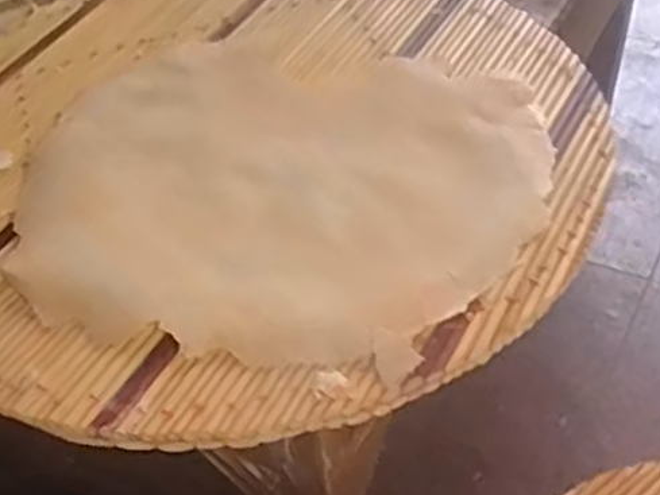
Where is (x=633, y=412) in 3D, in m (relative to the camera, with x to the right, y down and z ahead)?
(0.356, 0.193, 1.043)

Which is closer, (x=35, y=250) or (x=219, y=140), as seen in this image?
(x=35, y=250)

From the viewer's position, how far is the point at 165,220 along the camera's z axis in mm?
599

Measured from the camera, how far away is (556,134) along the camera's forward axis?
606 millimetres

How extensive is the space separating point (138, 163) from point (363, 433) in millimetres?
263

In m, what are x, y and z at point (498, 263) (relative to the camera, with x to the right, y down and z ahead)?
(0.098, 0.010, 0.516)

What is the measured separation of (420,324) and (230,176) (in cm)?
20.9

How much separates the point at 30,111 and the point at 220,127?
19.6cm

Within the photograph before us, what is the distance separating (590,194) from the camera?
0.561 metres

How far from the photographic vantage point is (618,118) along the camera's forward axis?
155.7cm

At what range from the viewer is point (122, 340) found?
1.660 ft

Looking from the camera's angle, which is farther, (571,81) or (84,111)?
(84,111)

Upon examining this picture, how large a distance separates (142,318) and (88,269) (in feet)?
0.245

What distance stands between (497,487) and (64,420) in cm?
63.3

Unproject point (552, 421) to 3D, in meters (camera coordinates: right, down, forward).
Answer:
(0.258, 0.202, 1.027)

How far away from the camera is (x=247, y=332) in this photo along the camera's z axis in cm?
49.7

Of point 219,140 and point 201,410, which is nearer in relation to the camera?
point 201,410

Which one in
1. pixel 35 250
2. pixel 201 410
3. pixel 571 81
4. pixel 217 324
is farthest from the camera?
pixel 571 81

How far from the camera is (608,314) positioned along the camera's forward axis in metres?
1.190

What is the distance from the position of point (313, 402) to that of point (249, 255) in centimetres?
13.1

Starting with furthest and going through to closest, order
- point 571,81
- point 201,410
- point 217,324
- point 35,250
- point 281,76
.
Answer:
point 281,76
point 571,81
point 35,250
point 217,324
point 201,410

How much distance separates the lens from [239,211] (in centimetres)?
58.8

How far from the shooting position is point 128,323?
0.514 metres
